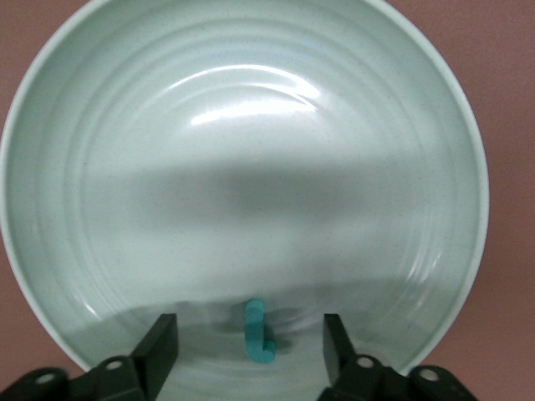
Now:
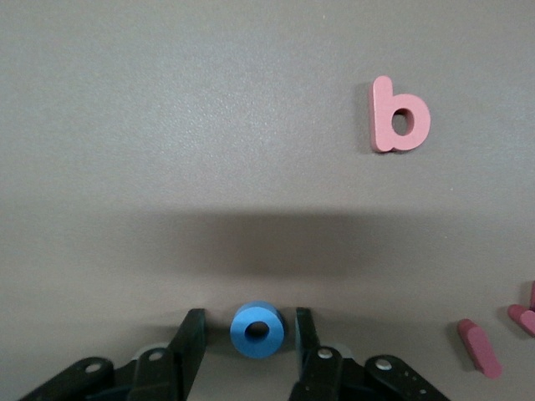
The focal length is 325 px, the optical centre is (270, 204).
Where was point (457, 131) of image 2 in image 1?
out of view
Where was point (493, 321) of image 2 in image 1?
out of view
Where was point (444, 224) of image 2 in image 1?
out of view
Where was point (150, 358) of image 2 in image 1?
on the gripper
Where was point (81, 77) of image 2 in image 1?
out of view
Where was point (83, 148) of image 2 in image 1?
out of view
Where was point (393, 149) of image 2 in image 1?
out of view
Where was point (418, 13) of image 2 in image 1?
out of view
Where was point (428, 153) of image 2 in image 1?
out of view
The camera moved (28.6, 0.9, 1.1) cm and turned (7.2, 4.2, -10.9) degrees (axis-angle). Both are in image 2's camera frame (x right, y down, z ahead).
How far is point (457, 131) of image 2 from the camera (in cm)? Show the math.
Same point in image 1: out of view, so can't triangulate
Estimated depth ≈ 15.0 cm
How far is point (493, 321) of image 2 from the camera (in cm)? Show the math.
Same point in image 1: out of view, so can't triangulate
Estimated depth ≈ 15.9 cm
